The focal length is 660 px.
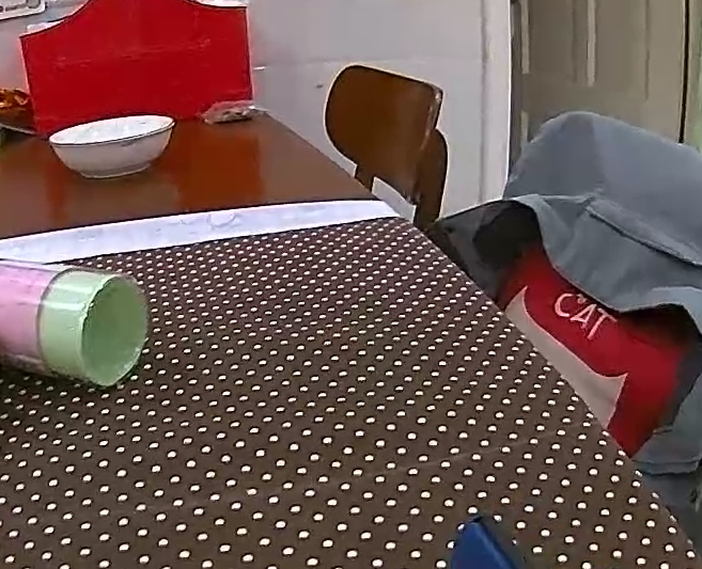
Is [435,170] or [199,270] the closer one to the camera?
[199,270]

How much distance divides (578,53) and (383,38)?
1116mm

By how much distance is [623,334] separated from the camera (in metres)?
0.615

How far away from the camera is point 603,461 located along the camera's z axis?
310mm

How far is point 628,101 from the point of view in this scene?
2.077 meters

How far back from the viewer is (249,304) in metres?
0.471

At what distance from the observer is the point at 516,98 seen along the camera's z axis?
8.019 feet

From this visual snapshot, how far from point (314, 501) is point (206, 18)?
1.036 metres

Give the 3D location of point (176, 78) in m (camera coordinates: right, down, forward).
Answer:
(-0.303, -0.383, 1.141)

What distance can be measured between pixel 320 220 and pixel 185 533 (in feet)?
1.322

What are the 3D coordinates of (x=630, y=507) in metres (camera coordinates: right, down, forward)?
(0.138, 0.099, 0.281)

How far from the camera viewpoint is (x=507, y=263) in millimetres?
748

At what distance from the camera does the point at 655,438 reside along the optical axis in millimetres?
537

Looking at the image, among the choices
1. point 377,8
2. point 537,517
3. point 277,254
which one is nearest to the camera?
point 537,517

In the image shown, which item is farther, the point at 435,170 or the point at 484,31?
the point at 484,31

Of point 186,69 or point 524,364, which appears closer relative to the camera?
point 524,364

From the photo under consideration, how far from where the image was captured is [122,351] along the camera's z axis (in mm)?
369

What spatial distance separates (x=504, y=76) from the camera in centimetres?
155.3

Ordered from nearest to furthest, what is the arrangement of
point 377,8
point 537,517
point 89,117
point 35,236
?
point 537,517, point 35,236, point 89,117, point 377,8

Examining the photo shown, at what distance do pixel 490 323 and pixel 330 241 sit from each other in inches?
7.40

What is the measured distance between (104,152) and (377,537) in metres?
0.664

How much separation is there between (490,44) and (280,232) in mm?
1136

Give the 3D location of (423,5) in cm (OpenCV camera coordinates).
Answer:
(19.4, -63.7, 142.7)
